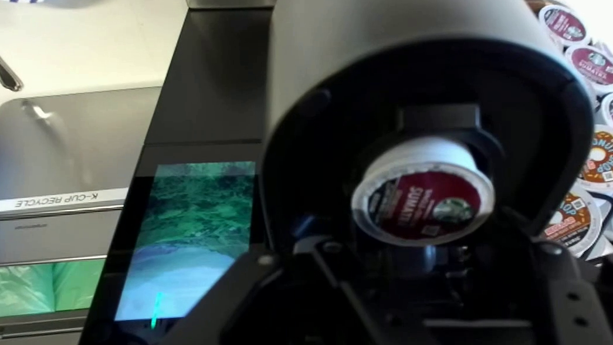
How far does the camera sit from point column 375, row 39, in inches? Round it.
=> 5 in.
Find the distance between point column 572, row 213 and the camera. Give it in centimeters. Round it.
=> 26 cm.
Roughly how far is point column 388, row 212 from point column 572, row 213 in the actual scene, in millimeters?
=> 176 mm.
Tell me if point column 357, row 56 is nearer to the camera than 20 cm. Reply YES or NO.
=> YES.
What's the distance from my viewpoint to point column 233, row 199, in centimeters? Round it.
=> 23 cm.
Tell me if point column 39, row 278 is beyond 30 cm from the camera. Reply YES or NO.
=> YES.
